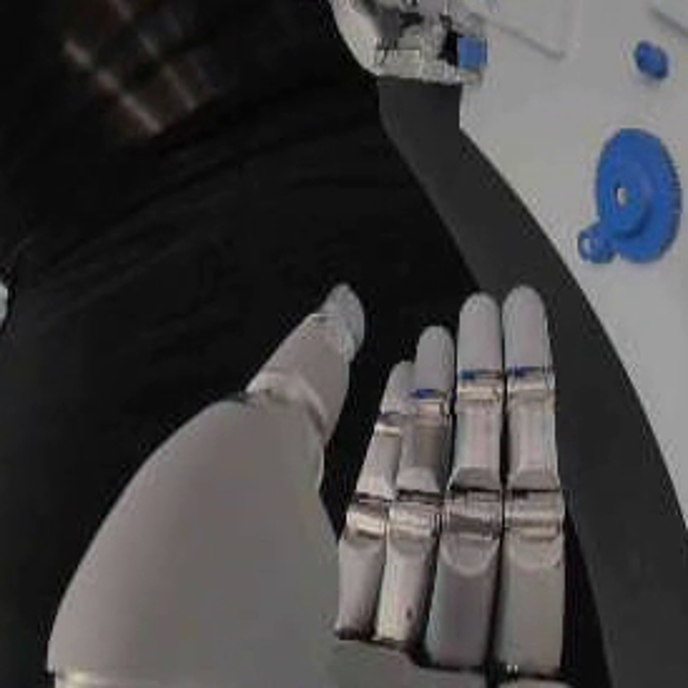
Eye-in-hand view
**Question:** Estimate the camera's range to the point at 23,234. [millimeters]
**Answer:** Seen from the camera, the point at 23,234 lies at a depth of 1047 millimetres.

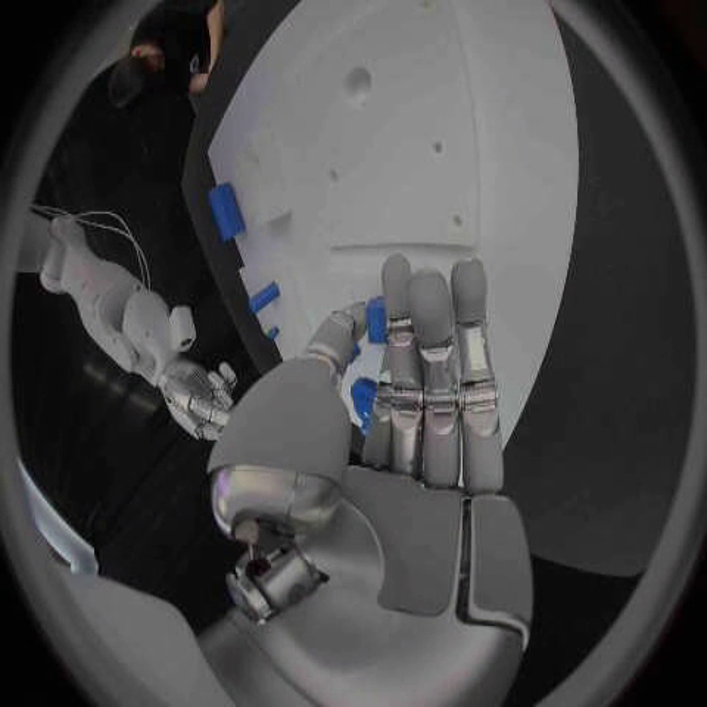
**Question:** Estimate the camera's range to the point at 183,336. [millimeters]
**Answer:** Seen from the camera, the point at 183,336 lies at a depth of 212 millimetres.

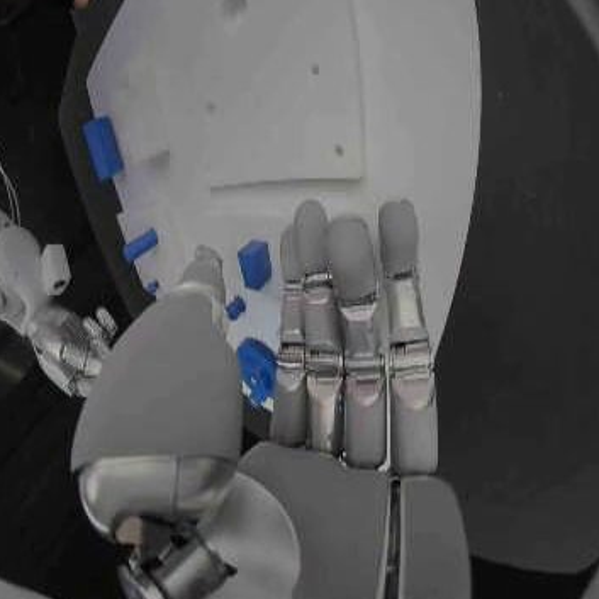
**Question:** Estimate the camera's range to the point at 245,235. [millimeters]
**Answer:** Seen from the camera, the point at 245,235 lies at a depth of 156 millimetres.

